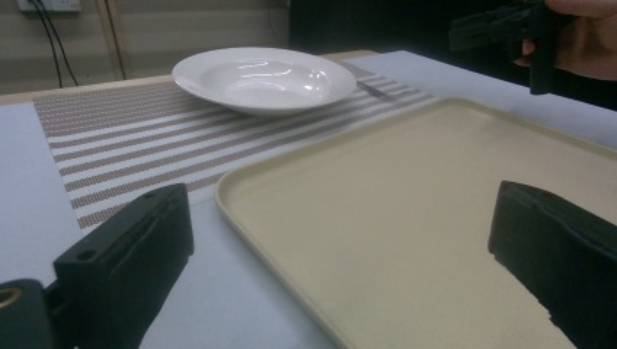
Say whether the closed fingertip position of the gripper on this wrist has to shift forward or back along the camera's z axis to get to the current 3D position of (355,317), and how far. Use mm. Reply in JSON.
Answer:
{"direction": "forward", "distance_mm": 50}

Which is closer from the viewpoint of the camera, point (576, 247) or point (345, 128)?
point (576, 247)

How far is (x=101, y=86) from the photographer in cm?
39.4

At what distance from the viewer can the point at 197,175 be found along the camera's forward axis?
257mm

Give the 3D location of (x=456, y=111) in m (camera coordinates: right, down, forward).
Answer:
(0.195, -0.084, 0.416)

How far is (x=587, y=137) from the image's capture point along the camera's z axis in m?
0.392

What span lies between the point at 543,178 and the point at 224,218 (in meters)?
0.291

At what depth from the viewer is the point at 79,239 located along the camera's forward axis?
0.633 feet

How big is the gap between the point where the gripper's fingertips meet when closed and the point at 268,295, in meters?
0.090

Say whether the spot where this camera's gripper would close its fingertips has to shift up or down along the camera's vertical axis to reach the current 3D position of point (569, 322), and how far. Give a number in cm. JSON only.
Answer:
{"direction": "down", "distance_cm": 2.4}

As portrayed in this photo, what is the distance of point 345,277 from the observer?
18.4 centimetres

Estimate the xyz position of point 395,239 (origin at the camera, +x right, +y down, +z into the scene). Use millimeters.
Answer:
(58, 44, 213)

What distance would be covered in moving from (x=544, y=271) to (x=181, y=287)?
0.165m

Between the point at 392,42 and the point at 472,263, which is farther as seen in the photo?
the point at 392,42

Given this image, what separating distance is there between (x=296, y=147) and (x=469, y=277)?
183mm

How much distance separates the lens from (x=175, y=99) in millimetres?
377

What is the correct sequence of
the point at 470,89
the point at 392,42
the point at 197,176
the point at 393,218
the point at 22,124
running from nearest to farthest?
the point at 393,218 < the point at 197,176 < the point at 22,124 < the point at 470,89 < the point at 392,42

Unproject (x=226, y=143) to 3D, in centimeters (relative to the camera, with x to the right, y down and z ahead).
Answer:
(-7.9, -3.0, 30.3)

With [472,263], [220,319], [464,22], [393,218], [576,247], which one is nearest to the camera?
[576,247]

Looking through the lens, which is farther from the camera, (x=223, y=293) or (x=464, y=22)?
(x=464, y=22)

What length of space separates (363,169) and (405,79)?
1.027 feet

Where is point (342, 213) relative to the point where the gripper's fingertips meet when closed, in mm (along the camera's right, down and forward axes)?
(15, 20, 117)

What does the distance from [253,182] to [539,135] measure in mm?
344

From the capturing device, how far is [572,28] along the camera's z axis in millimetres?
348

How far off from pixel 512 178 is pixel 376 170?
13.0cm

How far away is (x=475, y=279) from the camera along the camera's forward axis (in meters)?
0.191

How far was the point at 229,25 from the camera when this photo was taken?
5.163 feet
